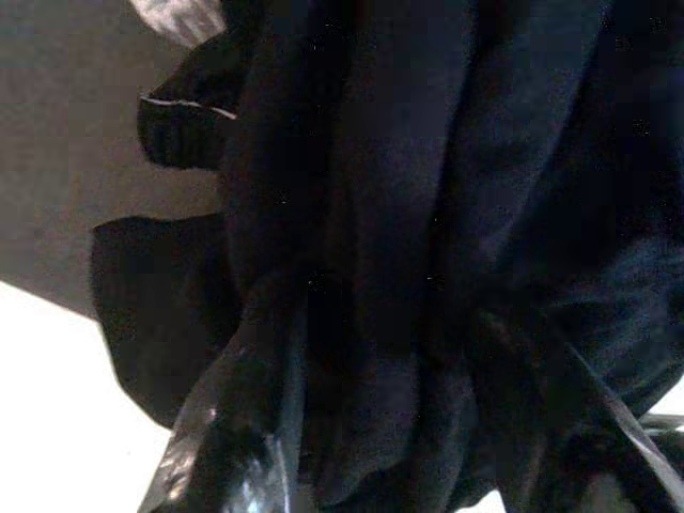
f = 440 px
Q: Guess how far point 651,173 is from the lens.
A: 3.4 in
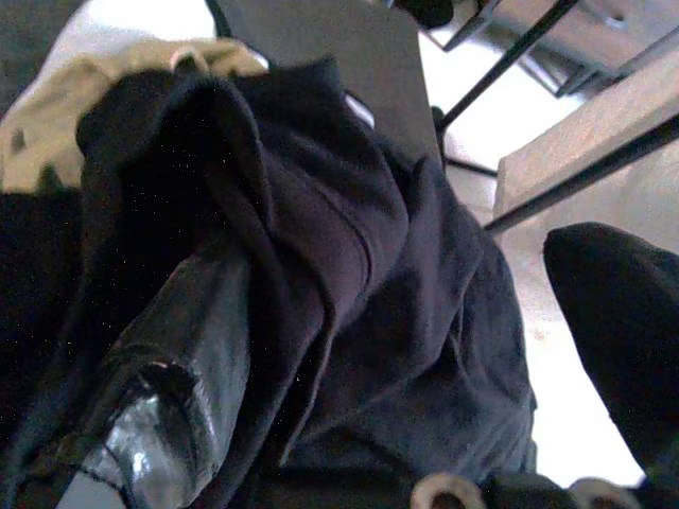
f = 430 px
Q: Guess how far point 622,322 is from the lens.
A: 3.0 in
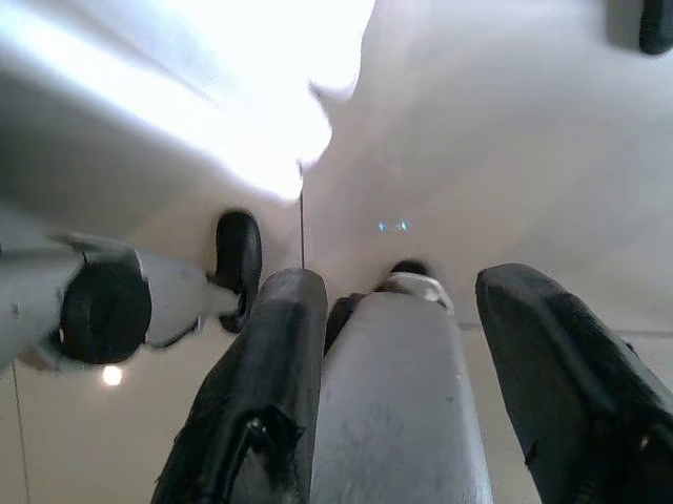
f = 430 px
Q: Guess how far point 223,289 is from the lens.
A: 21.5 in
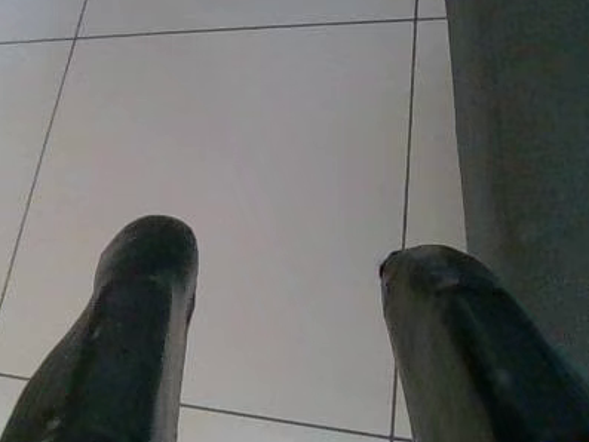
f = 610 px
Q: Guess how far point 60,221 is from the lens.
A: 34.4 in
